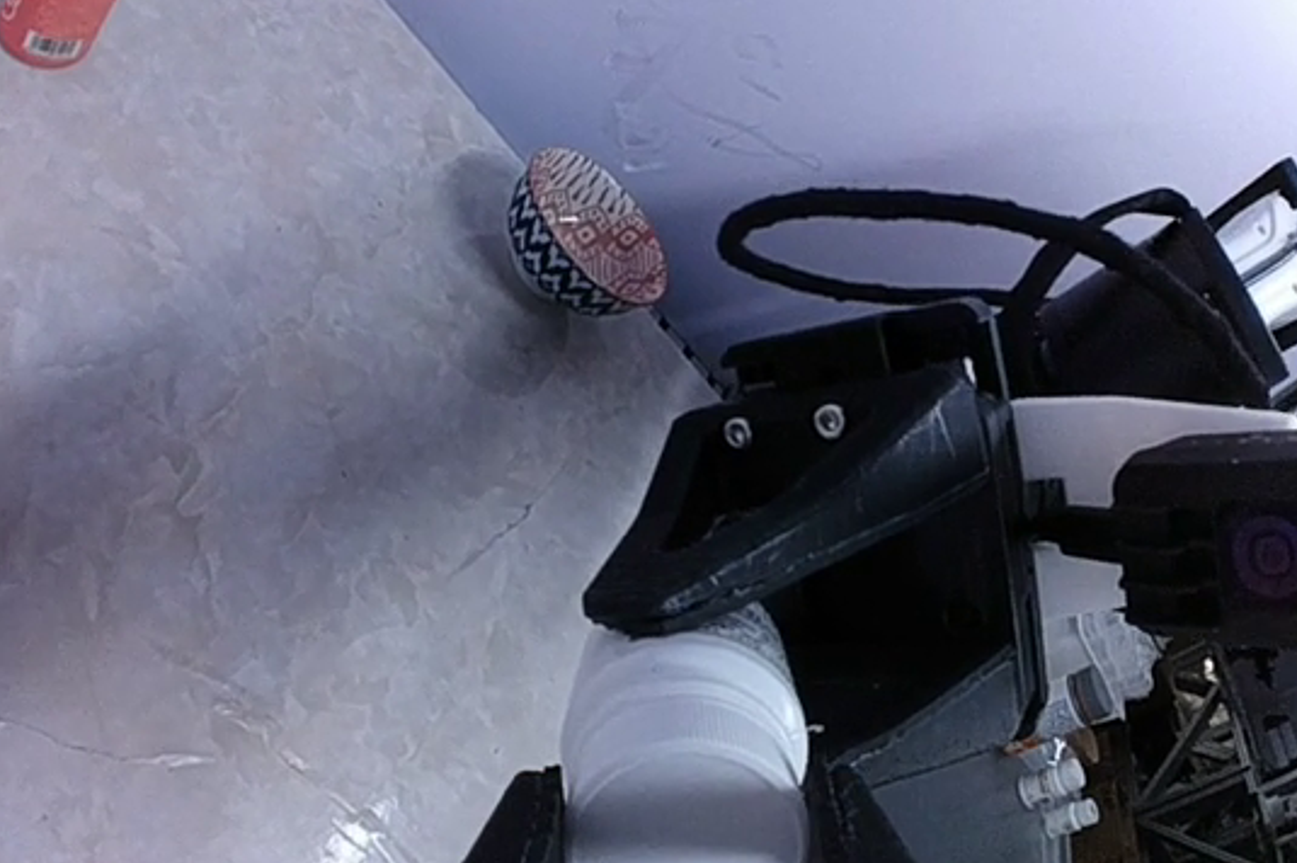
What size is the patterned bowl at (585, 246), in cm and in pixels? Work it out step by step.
Real span ≈ 10.6 cm
Opposite edges: (520, 180), (647, 307)
Span in the image = √((647 - 520)² + (307 - 180)²) = 180 px
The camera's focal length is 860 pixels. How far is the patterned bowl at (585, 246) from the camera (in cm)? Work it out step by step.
Distance from the camera = focal length · real span / span in the image = 860 · 10.6 / 180 = 50.6 cm
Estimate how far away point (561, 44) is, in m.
0.635
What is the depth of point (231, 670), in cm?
25.7
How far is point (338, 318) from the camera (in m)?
0.382
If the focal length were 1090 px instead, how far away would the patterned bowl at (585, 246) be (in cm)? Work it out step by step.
Distance from the camera = focal length · real span / span in the image = 1090 · 10.6 / 180 = 64.2 cm
